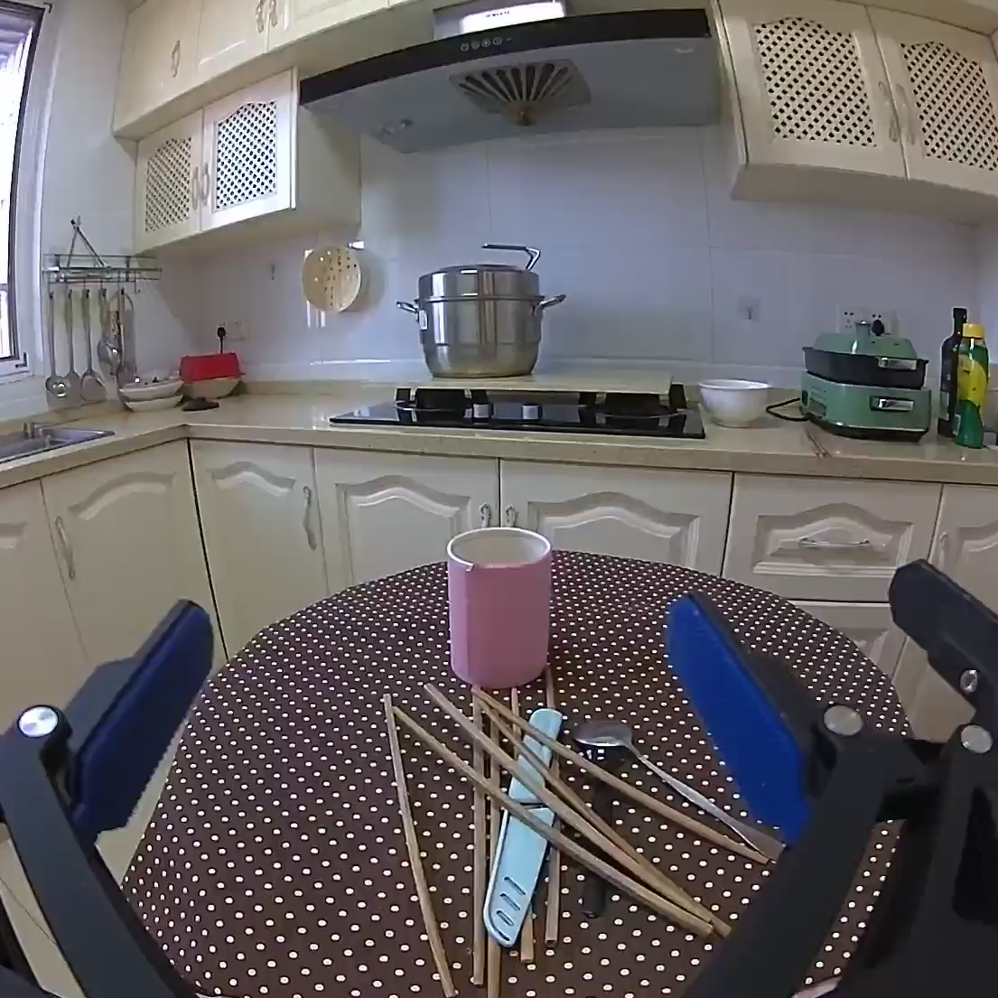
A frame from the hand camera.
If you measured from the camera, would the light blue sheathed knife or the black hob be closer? the light blue sheathed knife
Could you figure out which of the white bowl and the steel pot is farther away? the steel pot
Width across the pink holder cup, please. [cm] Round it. 8 centimetres
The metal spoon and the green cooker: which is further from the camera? the green cooker
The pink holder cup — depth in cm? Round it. 40 centimetres
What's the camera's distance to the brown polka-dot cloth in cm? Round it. 28 centimetres
